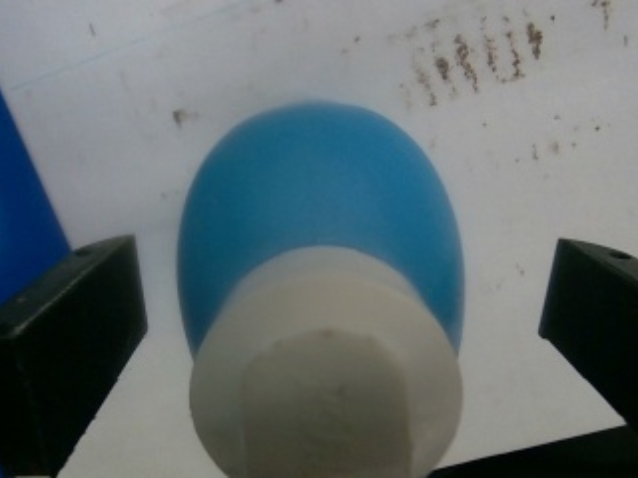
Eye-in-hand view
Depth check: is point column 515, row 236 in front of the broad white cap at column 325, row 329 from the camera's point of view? No
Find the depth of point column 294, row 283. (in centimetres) About 5 centimetres
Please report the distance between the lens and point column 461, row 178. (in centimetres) About 23 centimetres
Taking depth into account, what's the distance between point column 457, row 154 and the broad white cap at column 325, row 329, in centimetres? About 21 centimetres
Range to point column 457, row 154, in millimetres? About 229 millimetres
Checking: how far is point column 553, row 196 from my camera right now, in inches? About 9 inches
